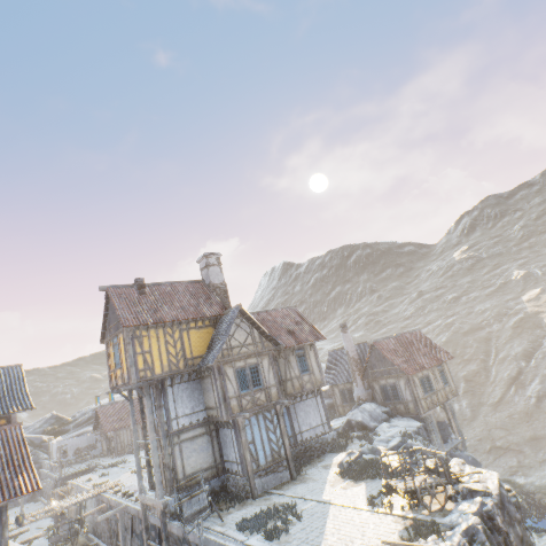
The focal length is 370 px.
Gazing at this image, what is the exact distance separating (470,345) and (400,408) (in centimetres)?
3864

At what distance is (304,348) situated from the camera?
26.4 metres

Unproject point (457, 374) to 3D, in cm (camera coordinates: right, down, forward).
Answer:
(2721, 1506, 5777)

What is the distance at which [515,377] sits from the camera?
2017 inches

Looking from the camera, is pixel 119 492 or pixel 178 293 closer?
pixel 178 293

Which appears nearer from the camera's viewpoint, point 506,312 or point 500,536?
point 500,536

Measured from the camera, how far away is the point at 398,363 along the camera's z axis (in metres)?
30.6

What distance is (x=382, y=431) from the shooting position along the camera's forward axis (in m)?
26.3

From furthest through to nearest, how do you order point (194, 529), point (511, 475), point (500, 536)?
point (511, 475) → point (194, 529) → point (500, 536)

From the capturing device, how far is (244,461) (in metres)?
20.1

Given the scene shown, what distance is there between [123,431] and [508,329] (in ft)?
195

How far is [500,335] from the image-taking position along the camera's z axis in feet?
203

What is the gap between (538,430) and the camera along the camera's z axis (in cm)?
4245

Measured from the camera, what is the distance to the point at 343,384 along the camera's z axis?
35.8 meters

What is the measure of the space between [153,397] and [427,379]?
2185 cm

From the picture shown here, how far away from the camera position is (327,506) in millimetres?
16847

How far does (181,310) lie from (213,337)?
2.64m

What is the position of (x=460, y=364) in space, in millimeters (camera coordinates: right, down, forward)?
(28749, 14018, 59827)

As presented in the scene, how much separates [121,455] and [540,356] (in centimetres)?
5497

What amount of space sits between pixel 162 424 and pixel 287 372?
8480 millimetres

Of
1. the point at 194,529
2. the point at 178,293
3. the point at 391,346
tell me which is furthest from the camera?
the point at 391,346

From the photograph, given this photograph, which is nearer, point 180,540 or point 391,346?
point 180,540

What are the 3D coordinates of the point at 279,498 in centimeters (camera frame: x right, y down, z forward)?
(22, 1113, 1907)
